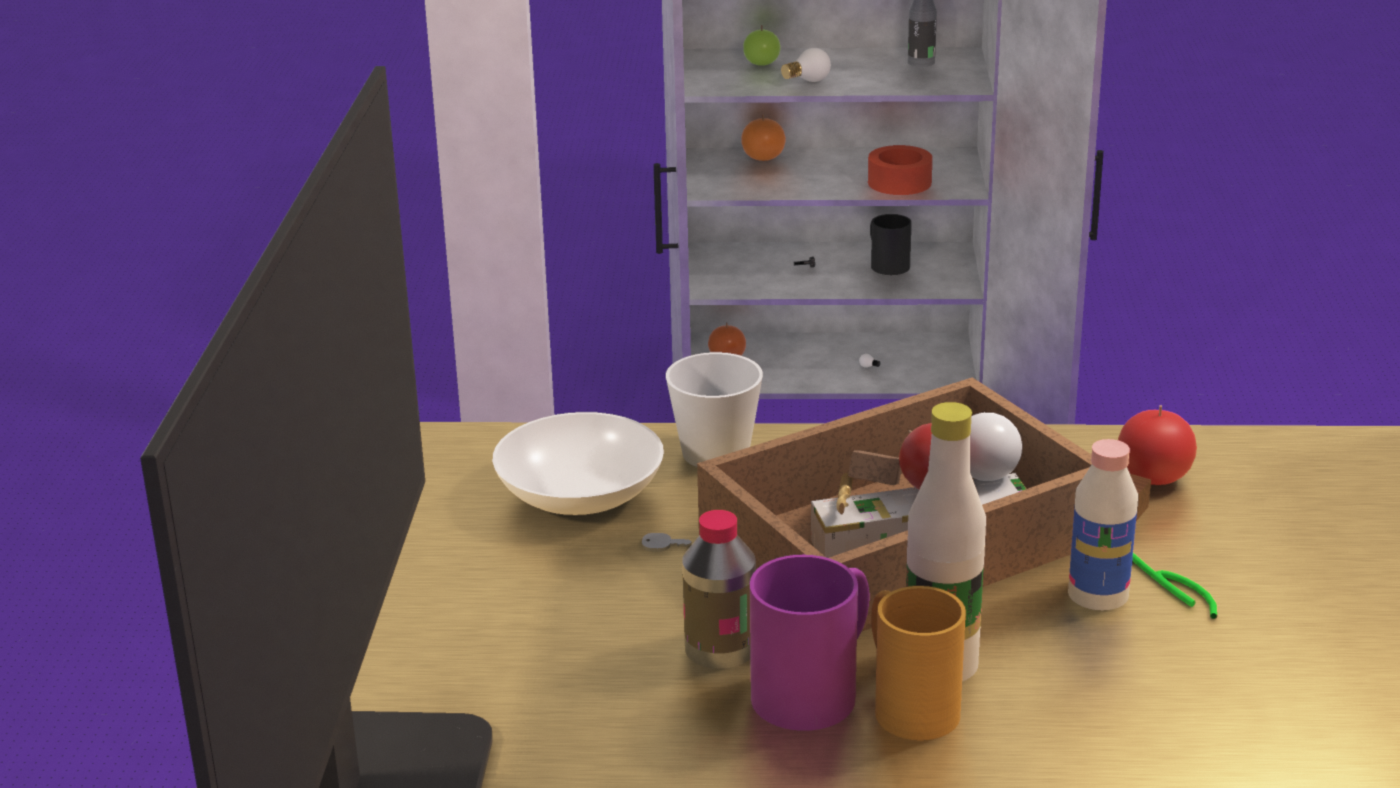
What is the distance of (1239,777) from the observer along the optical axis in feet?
5.001

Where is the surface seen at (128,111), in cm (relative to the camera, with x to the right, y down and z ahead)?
(-140.5, -69.4, 504.7)

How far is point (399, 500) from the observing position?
63.43 inches

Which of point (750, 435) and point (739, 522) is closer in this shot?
point (739, 522)

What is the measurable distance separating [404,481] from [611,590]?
0.229 m

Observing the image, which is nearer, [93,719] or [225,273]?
[93,719]

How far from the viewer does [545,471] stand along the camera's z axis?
192.9 centimetres

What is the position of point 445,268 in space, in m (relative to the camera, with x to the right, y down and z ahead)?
(-0.520, -0.256, 4.194)

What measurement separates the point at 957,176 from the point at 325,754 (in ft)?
7.795

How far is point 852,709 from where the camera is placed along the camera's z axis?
1.605 m

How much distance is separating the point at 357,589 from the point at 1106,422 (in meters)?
2.309

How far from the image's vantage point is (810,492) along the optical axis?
1.868m

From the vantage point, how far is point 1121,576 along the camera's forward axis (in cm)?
170.8

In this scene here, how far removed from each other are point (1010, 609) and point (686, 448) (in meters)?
0.372

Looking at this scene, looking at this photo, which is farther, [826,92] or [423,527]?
[826,92]

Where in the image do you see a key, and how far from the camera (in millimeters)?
[662, 542], 1820 millimeters

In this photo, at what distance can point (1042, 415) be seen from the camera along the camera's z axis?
3.471 m

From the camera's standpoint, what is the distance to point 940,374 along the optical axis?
3719mm
